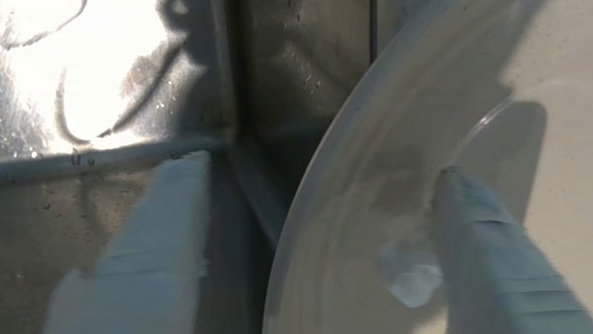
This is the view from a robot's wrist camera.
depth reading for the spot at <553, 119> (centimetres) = 16.3
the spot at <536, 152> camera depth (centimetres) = 16.5
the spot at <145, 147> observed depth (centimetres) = 32.7
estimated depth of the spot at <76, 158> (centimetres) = 31.8
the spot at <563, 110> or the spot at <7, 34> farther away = spot at <7, 34>
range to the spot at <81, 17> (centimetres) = 30.4
